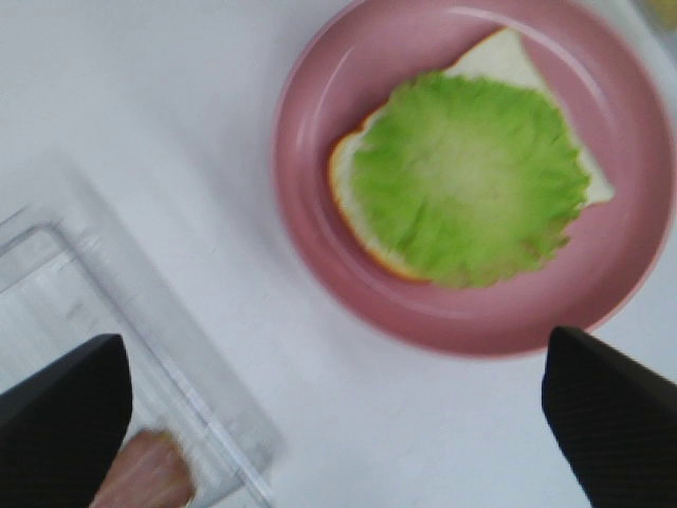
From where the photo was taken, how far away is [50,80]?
297 mm

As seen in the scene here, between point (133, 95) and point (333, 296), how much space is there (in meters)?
0.160

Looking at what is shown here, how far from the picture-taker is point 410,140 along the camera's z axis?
26.8cm

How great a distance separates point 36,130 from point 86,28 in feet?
0.211

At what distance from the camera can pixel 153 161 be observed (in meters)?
0.299

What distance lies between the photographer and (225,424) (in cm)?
30.4

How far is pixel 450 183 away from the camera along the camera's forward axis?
0.270 metres

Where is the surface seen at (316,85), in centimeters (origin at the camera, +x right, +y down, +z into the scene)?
(-1.1, -7.9, 28.5)

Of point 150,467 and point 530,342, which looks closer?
point 530,342

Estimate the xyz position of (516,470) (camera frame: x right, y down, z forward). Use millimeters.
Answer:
(104, 138, 303)

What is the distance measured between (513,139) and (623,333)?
0.132 metres

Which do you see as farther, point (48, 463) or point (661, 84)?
point (661, 84)

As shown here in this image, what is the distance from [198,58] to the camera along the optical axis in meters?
0.296

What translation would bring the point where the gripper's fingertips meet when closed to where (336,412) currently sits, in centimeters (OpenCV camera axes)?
(0.0, 7.3, 18.3)

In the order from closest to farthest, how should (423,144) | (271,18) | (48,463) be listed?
1. (48,463)
2. (423,144)
3. (271,18)

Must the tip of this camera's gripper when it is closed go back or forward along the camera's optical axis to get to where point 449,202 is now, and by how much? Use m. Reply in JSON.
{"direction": "forward", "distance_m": 0.149}

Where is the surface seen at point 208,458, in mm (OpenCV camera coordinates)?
(-74, 131, 304)

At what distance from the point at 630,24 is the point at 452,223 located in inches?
6.11

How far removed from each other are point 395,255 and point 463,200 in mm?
45

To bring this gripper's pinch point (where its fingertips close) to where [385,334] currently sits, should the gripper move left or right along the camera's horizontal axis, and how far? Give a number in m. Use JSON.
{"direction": "right", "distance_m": 0.026}

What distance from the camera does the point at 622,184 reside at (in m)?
0.287

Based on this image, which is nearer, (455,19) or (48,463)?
(48,463)

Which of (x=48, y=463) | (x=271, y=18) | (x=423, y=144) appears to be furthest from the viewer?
(x=271, y=18)

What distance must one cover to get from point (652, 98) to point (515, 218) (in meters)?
0.091

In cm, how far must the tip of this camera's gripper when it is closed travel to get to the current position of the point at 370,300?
16.8

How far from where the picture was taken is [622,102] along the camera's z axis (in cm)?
28.0

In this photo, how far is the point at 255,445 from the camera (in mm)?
305
